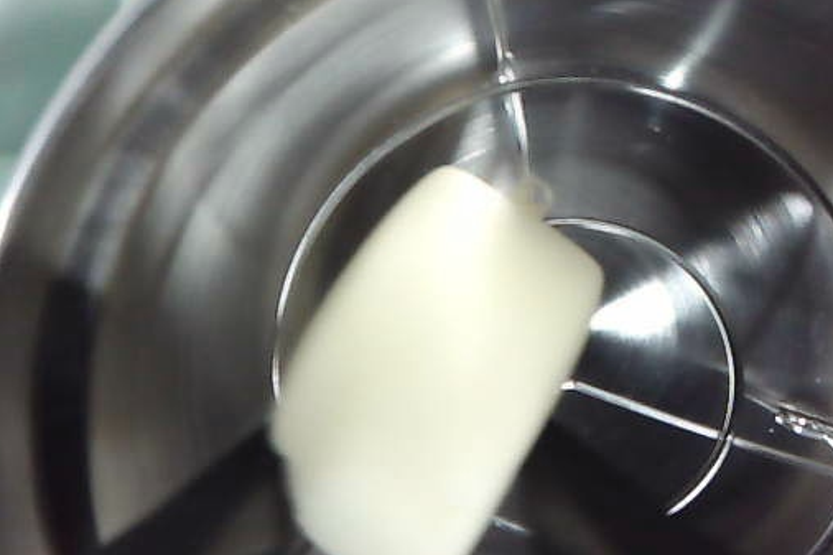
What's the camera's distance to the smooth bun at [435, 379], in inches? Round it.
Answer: 4
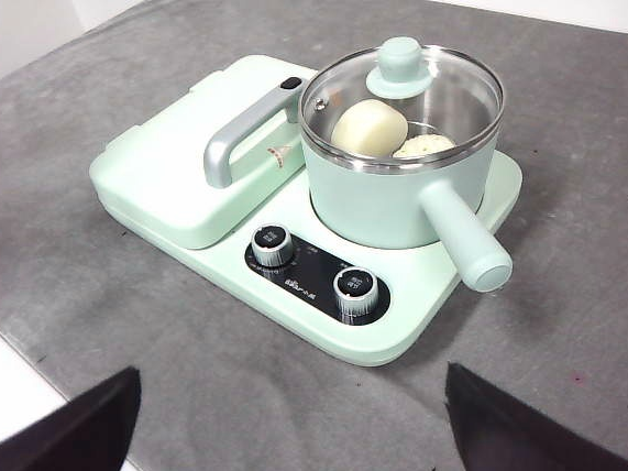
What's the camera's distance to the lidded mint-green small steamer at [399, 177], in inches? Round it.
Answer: 14
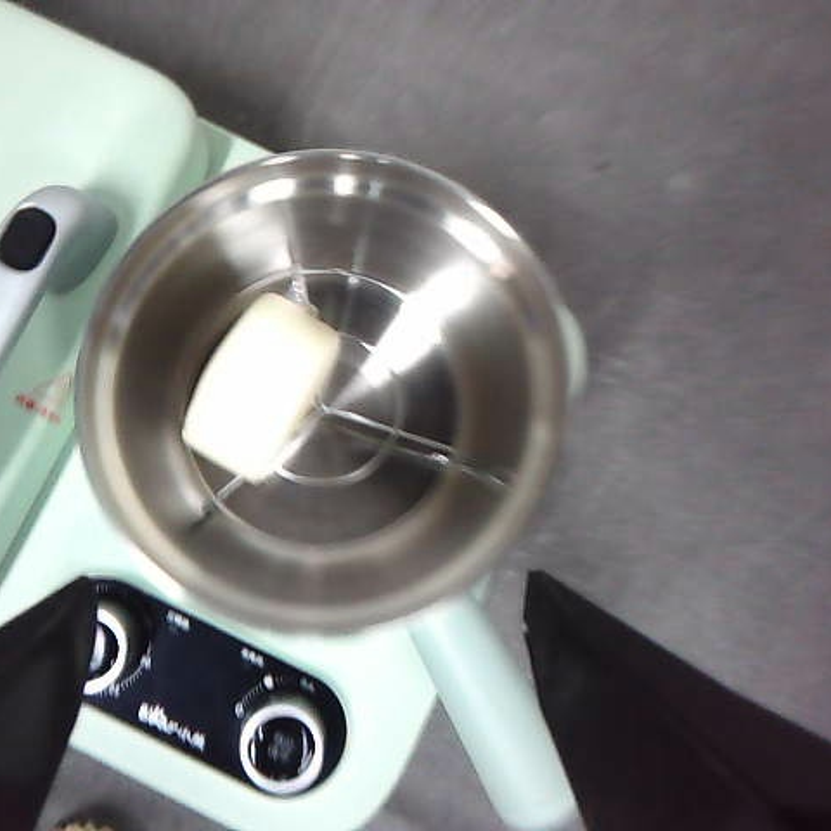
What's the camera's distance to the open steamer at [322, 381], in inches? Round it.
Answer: 11
